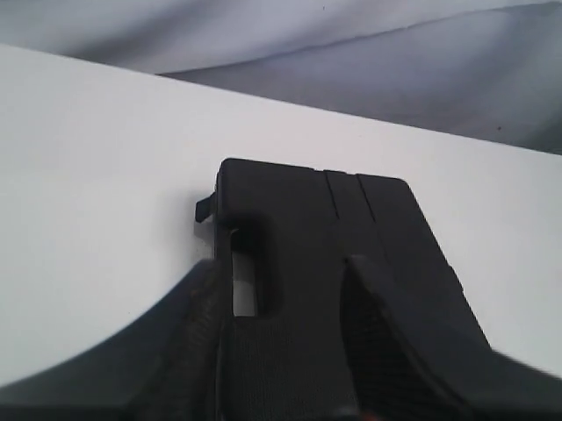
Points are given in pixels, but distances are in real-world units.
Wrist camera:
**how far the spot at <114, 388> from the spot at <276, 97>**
The distance is about 0.928 m.

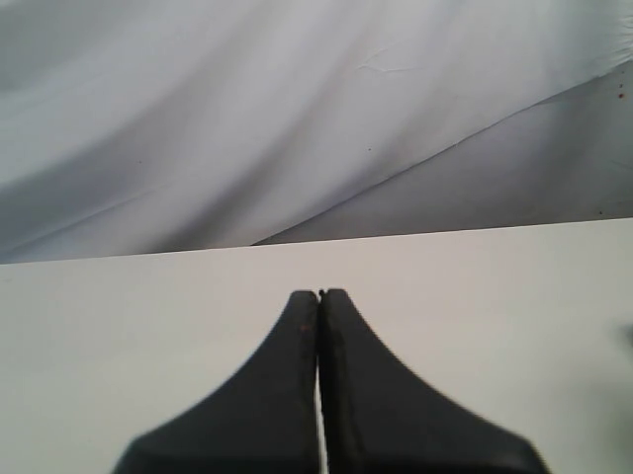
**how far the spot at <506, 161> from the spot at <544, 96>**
The distance is about 0.139 m.

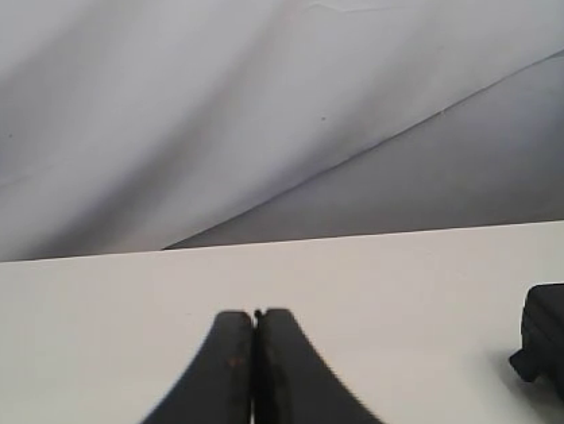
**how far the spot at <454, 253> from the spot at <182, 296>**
The distance is about 0.277 m.

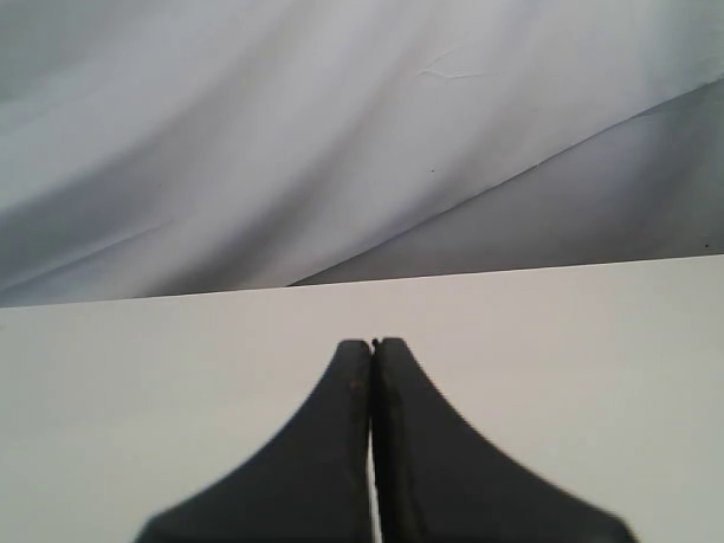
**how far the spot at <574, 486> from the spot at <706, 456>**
The distance is about 0.103 m.

